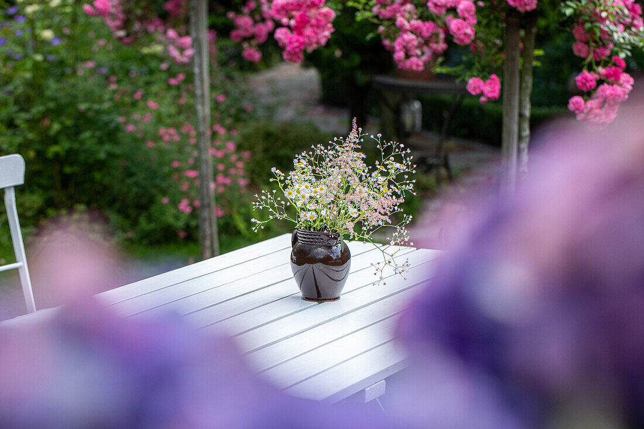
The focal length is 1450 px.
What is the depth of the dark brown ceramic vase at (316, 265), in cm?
365.9
